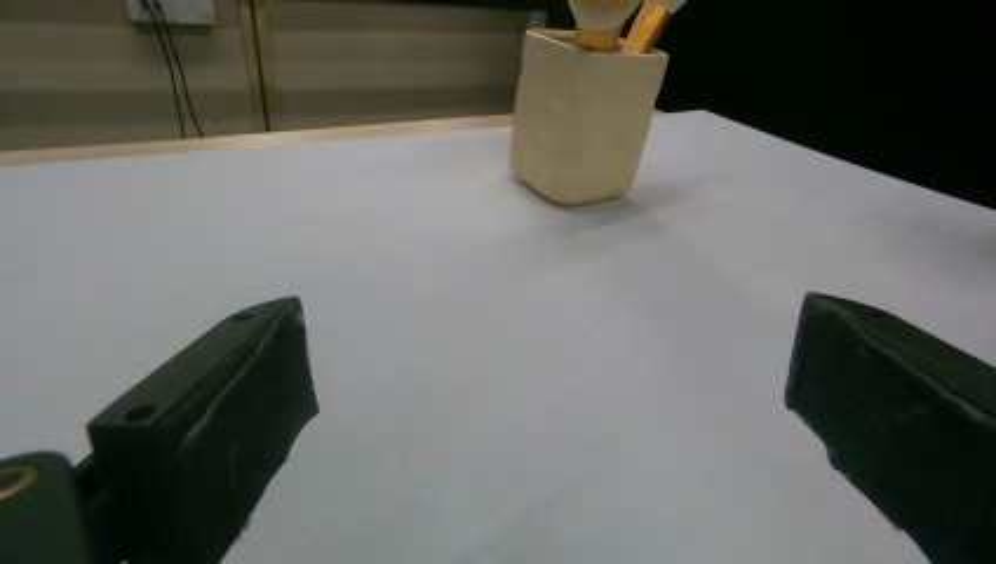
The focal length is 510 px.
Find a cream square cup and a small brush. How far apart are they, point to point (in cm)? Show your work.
Cream square cup: pixel (586, 97), depth: about 32.9 cm
Small brush: pixel (595, 38), depth: about 31.3 cm
Difference across the image: about 3.1 cm
Depth difference = 32.9 - 31.3 = 1.6 cm
Distance = sqrt(difference across the image^2 + depth difference^2) = sqrt(3.1^2 + 1.6^2) = 3.5 cm
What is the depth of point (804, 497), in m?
0.190
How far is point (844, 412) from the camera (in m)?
0.080
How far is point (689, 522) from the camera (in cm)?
17.5
